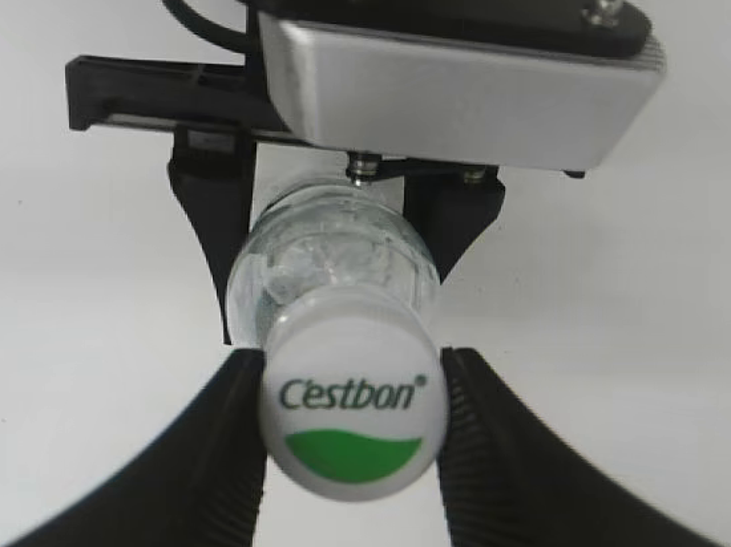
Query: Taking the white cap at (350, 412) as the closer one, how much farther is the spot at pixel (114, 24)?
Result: 147 mm
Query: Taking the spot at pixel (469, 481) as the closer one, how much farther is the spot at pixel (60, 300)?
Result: 176 mm
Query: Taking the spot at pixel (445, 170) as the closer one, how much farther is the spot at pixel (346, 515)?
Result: 96 mm
